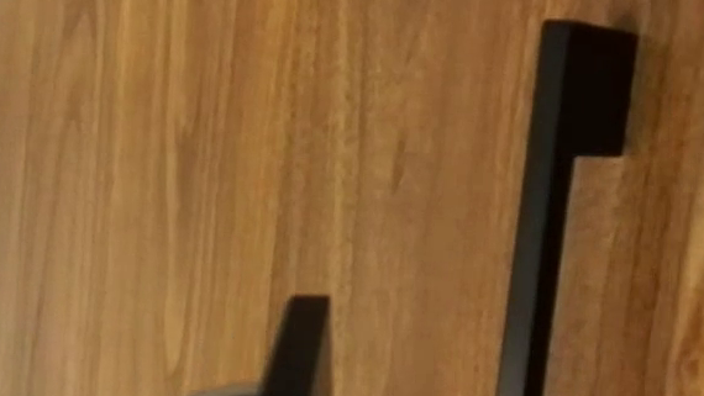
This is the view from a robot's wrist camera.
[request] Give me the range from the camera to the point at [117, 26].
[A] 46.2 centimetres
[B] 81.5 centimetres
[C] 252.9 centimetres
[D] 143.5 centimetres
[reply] [A] 46.2 centimetres
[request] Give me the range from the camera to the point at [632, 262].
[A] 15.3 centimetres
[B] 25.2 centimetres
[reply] [B] 25.2 centimetres
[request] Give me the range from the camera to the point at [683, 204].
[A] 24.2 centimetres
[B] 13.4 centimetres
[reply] [A] 24.2 centimetres
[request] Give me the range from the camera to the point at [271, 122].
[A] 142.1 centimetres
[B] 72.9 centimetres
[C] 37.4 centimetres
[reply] [C] 37.4 centimetres
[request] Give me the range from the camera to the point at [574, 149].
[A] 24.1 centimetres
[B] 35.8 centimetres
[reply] [A] 24.1 centimetres
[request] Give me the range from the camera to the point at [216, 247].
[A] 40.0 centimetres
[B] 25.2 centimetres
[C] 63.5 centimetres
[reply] [A] 40.0 centimetres
